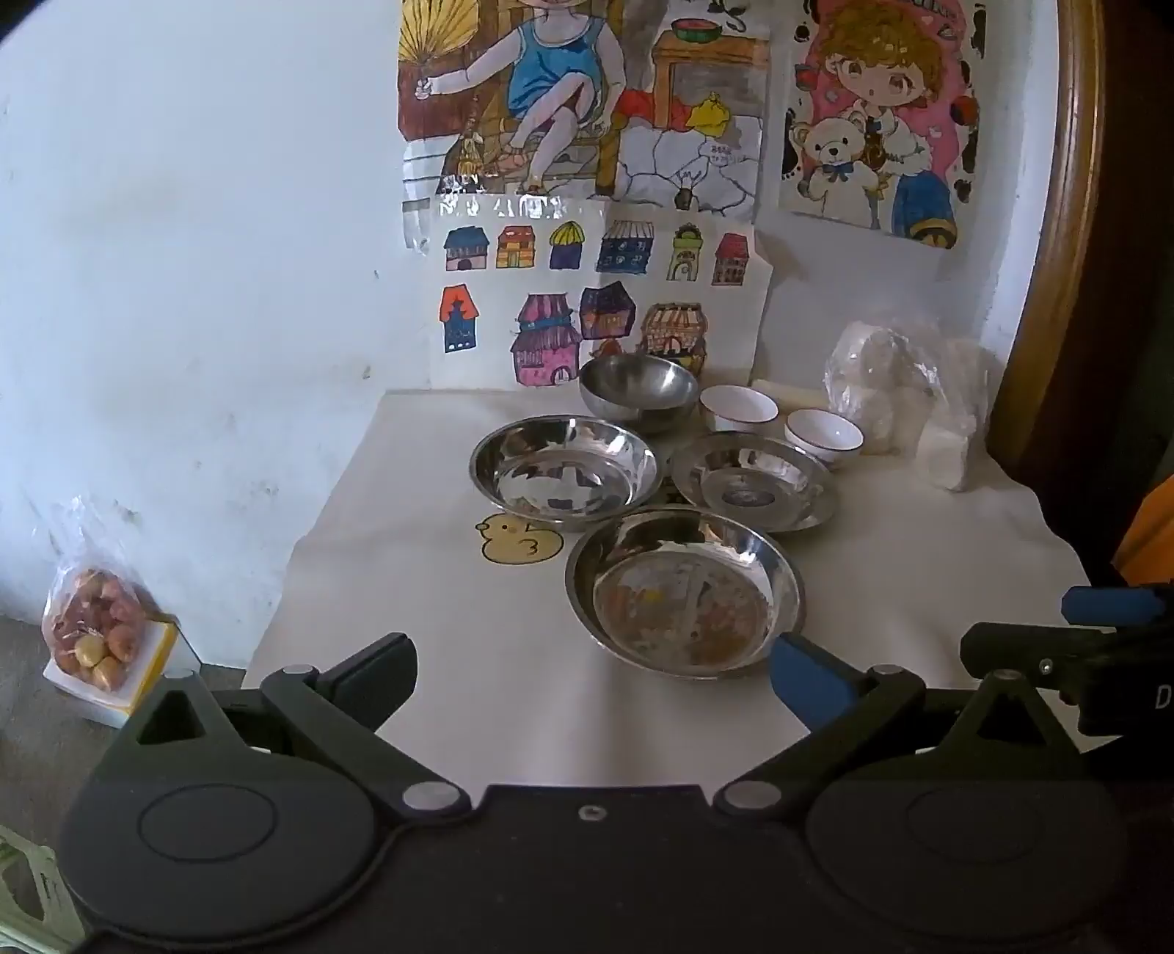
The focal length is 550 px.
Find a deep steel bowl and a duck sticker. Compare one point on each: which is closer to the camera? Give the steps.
Deep steel bowl: at (642, 392), depth ≈ 59.3 cm
Duck sticker: at (515, 541), depth ≈ 44.0 cm
Compare the depths: 44.0 < 59.3
Closer: duck sticker
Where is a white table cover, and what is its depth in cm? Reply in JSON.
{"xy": [519, 697], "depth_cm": 32.7}
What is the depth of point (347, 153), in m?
0.456
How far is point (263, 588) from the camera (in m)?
0.839
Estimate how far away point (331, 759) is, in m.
0.063
